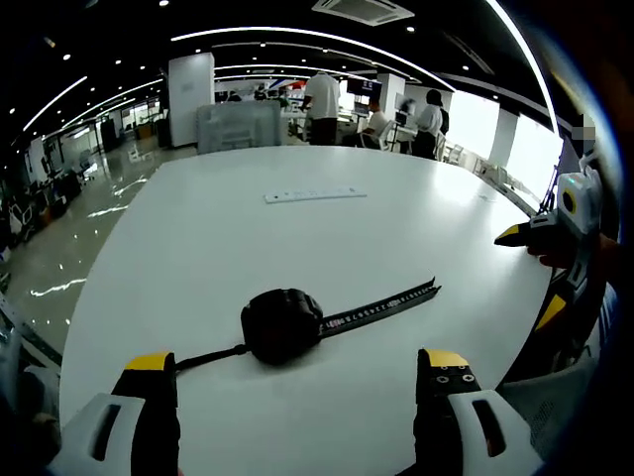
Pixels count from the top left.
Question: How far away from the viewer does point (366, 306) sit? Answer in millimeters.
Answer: The estimated depth of point (366, 306) from the camera is 280 millimeters.

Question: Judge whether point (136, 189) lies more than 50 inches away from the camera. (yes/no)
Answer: Yes.

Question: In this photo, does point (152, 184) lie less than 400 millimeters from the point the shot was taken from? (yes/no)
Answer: No.

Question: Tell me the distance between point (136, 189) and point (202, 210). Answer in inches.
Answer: The straight-line distance between point (136, 189) and point (202, 210) is 115.3 inches.

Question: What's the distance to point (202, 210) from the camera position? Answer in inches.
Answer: From where the picture was taken, point (202, 210) is about 17.8 inches away.

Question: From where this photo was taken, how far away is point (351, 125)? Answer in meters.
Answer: From where the picture was taken, point (351, 125) is about 3.141 meters away.

